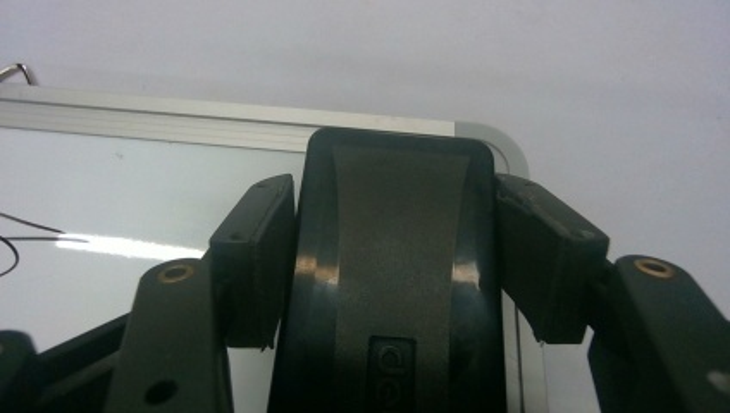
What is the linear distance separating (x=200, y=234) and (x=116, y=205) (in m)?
0.031

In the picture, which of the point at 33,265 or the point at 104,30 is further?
the point at 104,30

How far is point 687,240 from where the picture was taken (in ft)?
0.440

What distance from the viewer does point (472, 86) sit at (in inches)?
6.22

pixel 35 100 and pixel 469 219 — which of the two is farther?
pixel 35 100

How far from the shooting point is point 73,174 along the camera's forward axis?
128 millimetres

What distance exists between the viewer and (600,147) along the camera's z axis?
0.149 meters

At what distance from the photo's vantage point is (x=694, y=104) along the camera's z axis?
159mm

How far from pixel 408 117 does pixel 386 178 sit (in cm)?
6.8

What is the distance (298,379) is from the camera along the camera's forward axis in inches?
2.86

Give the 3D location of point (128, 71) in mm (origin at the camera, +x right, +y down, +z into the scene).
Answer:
(-99, -56, 155)

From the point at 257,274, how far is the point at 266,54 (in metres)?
0.123

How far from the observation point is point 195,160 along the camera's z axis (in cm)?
13.2

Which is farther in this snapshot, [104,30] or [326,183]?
[104,30]

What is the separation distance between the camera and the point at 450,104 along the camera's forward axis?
15.4cm

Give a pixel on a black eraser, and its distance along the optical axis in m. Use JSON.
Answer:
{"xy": [398, 258], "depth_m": 0.081}

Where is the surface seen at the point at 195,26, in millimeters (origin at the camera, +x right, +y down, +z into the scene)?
(-76, -80, 166)

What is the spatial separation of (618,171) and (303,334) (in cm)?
13.7
